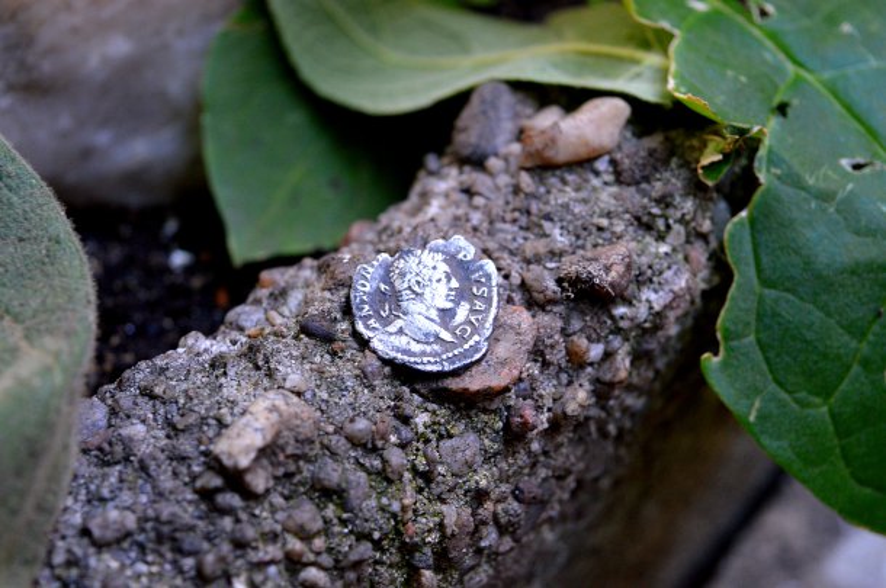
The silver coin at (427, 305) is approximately 19mm in width.
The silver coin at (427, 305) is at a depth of 188mm.
